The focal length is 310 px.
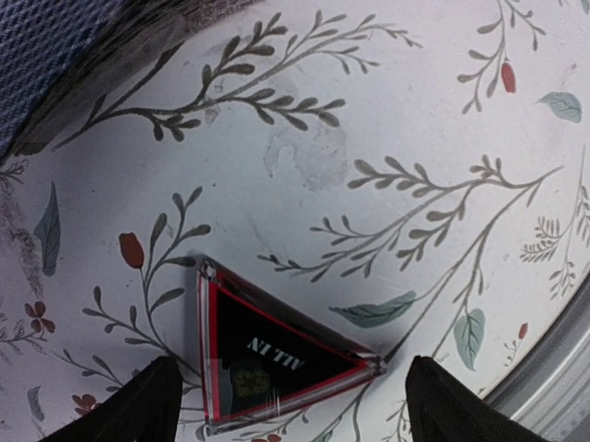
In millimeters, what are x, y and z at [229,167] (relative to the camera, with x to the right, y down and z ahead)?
(-17, -13, 81)

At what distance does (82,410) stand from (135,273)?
81mm

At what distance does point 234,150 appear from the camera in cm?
8.1

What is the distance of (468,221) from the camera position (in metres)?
0.091

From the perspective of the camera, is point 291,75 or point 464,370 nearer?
point 291,75

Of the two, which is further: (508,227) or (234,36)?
(508,227)

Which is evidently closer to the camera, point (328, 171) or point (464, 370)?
point (328, 171)

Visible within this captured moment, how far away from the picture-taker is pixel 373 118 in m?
0.081

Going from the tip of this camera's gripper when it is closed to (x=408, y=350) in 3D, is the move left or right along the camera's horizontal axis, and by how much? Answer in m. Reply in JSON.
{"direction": "right", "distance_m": 0.041}

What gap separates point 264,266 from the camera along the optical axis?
89mm

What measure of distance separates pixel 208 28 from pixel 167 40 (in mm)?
17

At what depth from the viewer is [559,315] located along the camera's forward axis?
10.8 cm

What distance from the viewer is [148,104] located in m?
0.075

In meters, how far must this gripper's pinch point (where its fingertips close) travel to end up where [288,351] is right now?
0.011

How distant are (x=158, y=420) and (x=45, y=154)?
0.293 feet

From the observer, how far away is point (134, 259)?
0.278 ft

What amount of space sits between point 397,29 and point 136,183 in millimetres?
86

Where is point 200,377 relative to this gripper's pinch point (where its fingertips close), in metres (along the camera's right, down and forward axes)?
(-0.032, 0.004, 0.003)

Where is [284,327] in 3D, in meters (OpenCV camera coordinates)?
(-0.002, 0.033, 0.089)

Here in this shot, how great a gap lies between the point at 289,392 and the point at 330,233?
0.182 feet

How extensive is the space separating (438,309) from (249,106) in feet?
0.293

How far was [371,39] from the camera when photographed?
0.250 ft

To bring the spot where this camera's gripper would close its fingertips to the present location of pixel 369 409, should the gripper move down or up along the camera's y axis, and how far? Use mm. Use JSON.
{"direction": "down", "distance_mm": 25}

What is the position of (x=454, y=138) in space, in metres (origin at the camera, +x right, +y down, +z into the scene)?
(0.049, -0.024, 0.085)

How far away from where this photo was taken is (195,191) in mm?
82
